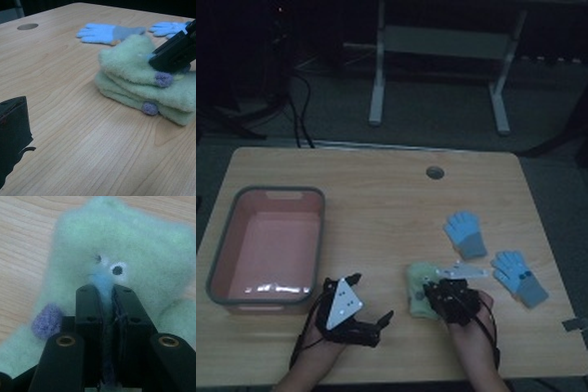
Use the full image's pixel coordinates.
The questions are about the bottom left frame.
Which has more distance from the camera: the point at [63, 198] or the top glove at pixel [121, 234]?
the point at [63, 198]
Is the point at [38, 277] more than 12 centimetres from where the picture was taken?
yep
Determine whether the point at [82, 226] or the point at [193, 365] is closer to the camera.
the point at [193, 365]
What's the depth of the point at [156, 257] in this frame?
9.0 centimetres
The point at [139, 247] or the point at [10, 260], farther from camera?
the point at [10, 260]
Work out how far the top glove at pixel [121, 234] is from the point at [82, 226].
1.6 centimetres
